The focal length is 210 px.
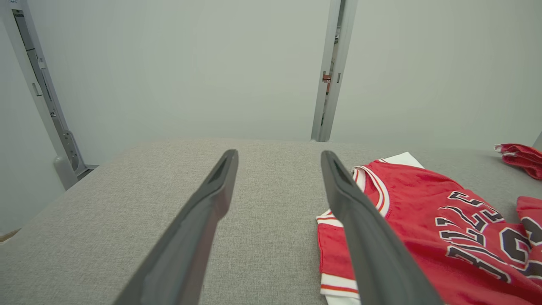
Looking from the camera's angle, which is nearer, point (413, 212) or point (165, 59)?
point (413, 212)

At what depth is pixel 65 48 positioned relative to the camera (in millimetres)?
666

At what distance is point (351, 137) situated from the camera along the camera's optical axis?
2.712 ft

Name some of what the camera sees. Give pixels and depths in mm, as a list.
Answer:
- jersey (423, 220): 259 mm

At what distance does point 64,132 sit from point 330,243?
110.0 cm

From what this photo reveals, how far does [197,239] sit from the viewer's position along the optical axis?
0.208ft

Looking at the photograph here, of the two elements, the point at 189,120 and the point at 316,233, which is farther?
the point at 189,120

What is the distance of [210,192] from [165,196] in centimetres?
26.8

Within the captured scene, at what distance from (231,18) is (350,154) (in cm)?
54.9

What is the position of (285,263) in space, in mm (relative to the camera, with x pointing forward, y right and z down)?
(221, 16, 128)

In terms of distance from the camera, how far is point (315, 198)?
30.8 cm

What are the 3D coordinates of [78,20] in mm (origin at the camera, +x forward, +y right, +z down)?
(630, -625, -410)

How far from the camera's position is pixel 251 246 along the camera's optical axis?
9.30 inches

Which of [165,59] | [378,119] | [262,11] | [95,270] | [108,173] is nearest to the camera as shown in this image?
[95,270]

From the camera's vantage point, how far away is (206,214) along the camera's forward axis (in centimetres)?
7.0

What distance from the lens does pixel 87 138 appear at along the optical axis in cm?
82.6

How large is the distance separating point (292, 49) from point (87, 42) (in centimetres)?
69.0

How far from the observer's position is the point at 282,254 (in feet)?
0.752
